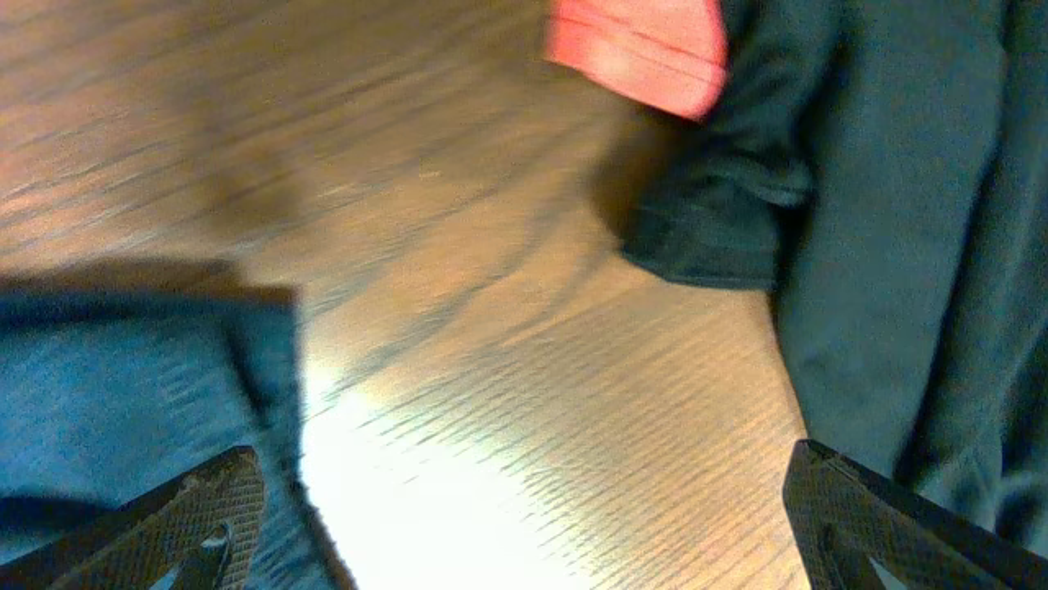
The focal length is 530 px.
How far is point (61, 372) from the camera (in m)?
0.13
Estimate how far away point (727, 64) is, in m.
0.17
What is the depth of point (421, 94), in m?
0.16
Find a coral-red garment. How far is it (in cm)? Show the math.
Position in the image: (645, 46)
Edge pixels: (551, 59), (726, 59)
Size in pixels = 726 - 551 = 175 px
Actual size ≈ 5.5 cm
Distance = focal length * actual size / size in pixels = 530 * 5.5 / 175 = 16.7 cm
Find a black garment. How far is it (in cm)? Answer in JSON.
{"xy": [857, 177], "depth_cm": 18.0}
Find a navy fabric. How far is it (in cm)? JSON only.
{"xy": [148, 377], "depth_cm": 14.1}
